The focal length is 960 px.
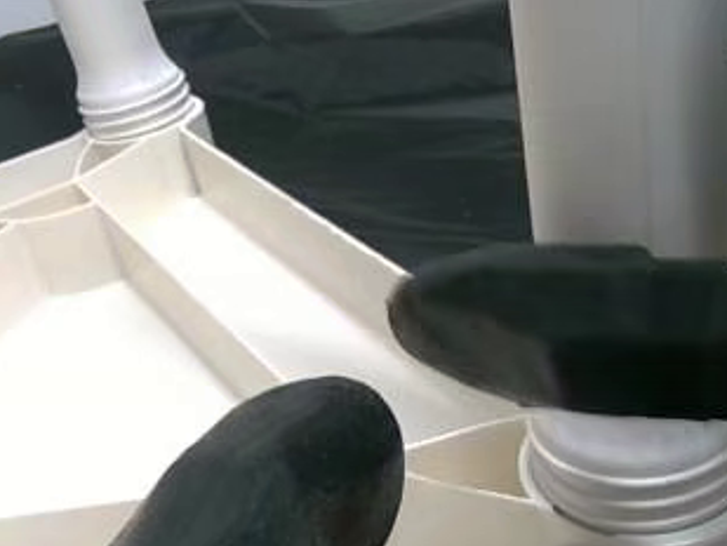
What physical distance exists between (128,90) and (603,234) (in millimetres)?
278

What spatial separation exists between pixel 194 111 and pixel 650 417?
29.2cm

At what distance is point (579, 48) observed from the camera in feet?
0.476

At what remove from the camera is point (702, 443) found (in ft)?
0.538

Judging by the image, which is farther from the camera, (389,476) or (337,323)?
(337,323)

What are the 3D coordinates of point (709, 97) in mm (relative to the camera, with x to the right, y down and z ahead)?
(54, -27, 145)

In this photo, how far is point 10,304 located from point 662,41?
0.259 meters

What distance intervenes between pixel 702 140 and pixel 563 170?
23mm

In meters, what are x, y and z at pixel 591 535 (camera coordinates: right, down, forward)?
(0.044, 0.051, 0.177)

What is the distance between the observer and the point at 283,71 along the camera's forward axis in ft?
1.589

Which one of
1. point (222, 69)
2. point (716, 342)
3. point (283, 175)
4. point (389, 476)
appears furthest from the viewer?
point (222, 69)

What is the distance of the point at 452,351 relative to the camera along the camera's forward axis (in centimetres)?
17.4

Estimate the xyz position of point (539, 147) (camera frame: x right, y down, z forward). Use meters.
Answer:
(0.030, -0.021, 0.159)

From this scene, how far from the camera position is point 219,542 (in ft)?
0.221

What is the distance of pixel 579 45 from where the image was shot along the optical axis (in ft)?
0.476

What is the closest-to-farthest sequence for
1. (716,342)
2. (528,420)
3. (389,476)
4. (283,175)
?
1. (389,476)
2. (716,342)
3. (528,420)
4. (283,175)

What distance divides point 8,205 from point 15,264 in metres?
0.026

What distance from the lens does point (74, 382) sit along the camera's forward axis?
12.03 inches

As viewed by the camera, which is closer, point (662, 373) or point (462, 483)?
point (662, 373)

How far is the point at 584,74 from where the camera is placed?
0.480ft

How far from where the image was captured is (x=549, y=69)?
0.150 m

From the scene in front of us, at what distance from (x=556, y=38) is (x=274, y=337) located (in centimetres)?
16.3

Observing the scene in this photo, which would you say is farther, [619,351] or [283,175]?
[283,175]
